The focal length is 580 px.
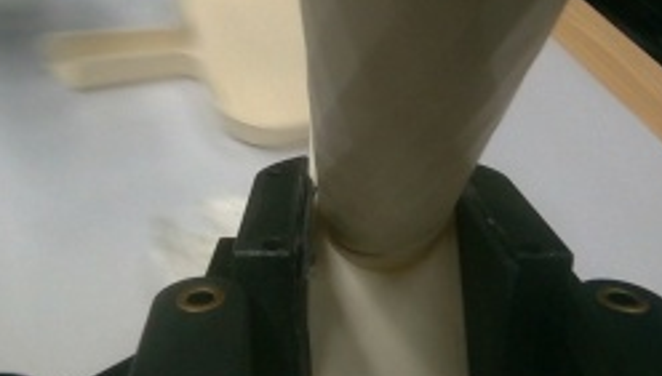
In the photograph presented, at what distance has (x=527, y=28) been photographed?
0.05m

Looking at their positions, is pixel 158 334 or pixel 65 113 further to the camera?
pixel 65 113

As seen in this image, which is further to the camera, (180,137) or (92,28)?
(92,28)

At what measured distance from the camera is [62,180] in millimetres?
288

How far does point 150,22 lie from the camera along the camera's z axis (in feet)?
1.24

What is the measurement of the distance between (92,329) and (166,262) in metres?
0.04

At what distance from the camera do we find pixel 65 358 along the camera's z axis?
231 millimetres

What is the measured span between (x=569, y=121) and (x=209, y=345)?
1.164ft

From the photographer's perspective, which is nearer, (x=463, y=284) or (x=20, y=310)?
(x=463, y=284)

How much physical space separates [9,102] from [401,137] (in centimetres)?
31.8

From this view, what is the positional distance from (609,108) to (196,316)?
15.02 inches

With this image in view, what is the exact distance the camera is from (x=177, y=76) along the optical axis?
0.35 meters

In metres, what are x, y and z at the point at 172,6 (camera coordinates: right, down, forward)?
(-0.109, -0.124, 0.392)

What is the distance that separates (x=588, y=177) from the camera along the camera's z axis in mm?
341

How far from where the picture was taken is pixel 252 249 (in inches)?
3.07

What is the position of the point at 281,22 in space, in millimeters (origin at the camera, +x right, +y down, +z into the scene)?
(-34, -113, 395)

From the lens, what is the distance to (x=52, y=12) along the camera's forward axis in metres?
0.37
